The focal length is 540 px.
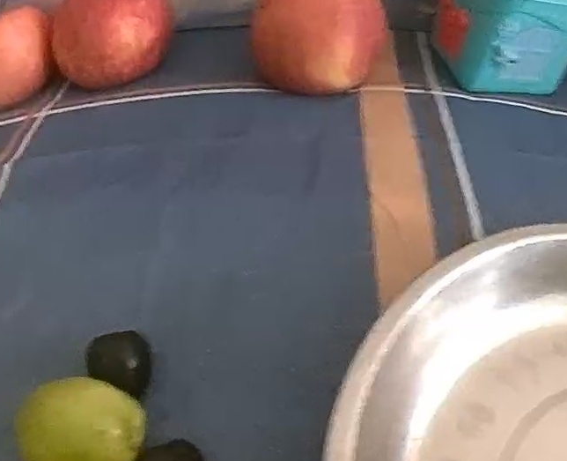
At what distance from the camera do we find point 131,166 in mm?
274

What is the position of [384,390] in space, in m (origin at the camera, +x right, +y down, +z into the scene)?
(0.032, 0.051, 0.166)

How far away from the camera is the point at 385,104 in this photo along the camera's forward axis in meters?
0.303

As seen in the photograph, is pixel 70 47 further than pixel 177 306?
Yes

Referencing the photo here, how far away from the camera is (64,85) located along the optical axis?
34.0 centimetres

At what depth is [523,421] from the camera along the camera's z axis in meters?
0.181

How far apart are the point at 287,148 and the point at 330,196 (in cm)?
4.2

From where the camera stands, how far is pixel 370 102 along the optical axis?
304 millimetres

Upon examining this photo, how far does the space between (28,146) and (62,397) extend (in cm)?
18.7

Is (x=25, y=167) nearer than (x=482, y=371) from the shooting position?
No

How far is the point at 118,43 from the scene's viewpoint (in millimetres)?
305

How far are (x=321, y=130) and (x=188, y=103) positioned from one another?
0.270 feet

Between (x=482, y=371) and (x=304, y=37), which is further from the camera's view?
(x=304, y=37)

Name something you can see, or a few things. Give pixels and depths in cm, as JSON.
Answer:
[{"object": "green fruit", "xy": [81, 434], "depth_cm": 15.7}, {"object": "steel bowl", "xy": [446, 339], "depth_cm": 19.0}, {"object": "teal box", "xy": [517, 31], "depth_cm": 28.6}]

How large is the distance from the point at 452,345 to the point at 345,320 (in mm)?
43

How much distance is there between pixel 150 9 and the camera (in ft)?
1.015

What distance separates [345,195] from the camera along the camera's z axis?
0.817 ft

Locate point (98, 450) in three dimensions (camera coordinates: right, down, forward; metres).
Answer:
(-0.062, 0.063, 0.156)
